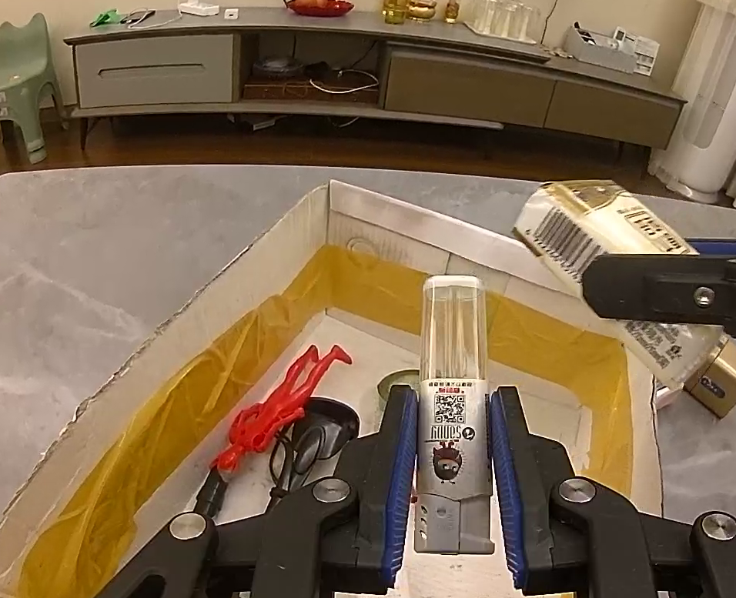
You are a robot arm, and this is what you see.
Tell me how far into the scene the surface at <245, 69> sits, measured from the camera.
approx. 143.1 centimetres

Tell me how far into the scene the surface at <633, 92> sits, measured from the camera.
approx. 141.5 centimetres

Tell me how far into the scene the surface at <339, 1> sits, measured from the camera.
approx. 144.3 centimetres

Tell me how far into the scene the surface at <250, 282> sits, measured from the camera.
approx. 25.7 centimetres

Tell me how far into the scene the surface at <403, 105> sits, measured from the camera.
approx. 145.8 centimetres

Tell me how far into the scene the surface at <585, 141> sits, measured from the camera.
approx. 180.7 centimetres

